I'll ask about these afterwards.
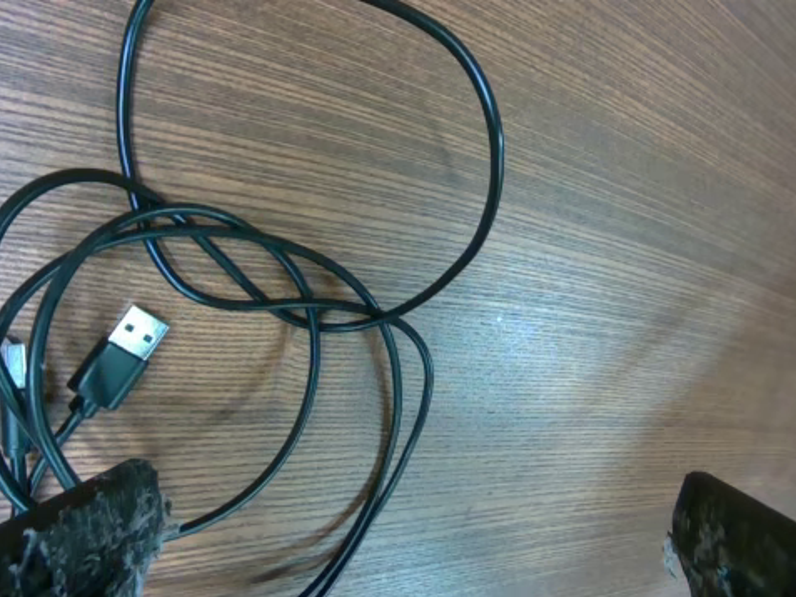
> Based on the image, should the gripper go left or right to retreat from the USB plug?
Right
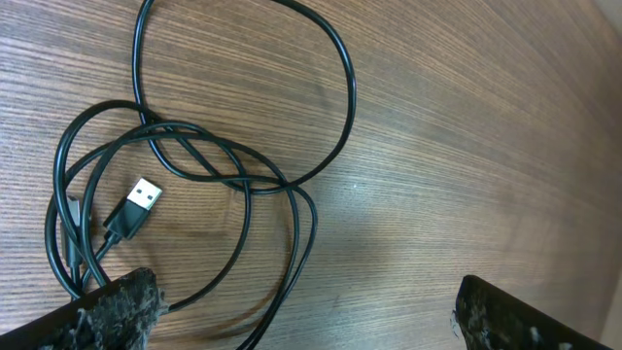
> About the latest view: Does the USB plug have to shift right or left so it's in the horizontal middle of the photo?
Right
